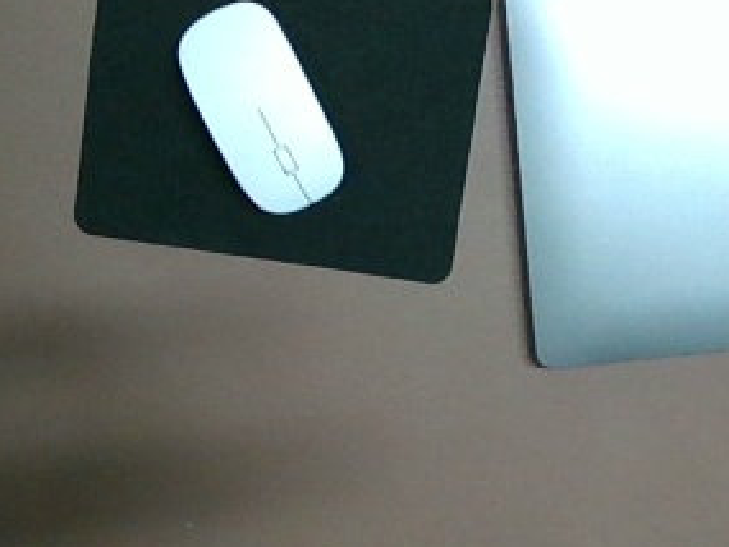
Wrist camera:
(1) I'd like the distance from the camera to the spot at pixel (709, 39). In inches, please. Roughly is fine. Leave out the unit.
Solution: 20
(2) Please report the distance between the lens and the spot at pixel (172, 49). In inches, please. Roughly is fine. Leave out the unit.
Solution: 21
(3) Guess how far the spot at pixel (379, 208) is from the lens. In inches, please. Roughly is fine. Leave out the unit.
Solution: 21
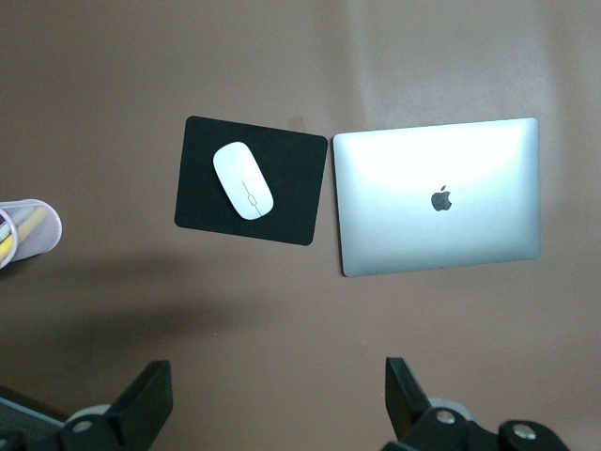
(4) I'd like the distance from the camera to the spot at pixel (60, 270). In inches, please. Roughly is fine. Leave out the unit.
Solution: 21
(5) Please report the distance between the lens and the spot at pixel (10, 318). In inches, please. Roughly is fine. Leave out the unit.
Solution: 21
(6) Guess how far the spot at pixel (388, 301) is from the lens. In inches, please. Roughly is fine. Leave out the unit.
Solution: 22
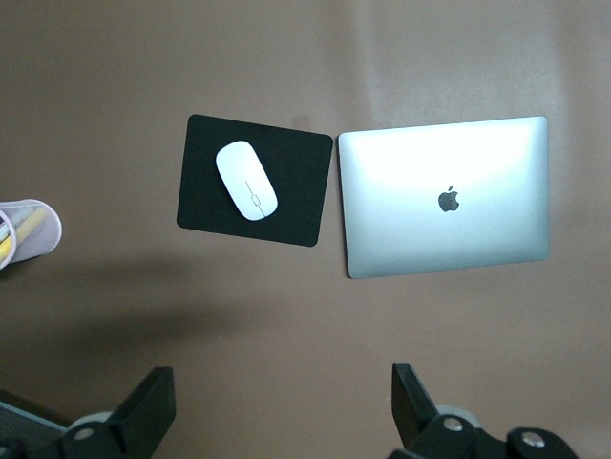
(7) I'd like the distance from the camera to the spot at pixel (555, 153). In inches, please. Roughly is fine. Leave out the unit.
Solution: 21
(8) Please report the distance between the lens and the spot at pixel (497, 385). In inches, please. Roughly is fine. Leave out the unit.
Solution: 23
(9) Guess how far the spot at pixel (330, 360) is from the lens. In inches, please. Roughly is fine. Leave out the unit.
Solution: 22
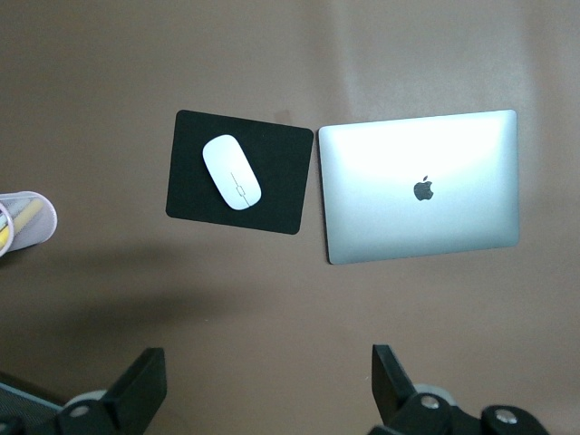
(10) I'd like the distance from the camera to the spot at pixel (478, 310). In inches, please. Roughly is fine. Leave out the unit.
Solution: 22
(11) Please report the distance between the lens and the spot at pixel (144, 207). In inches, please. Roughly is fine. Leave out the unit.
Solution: 21
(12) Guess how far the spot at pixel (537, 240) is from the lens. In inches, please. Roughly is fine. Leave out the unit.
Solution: 22
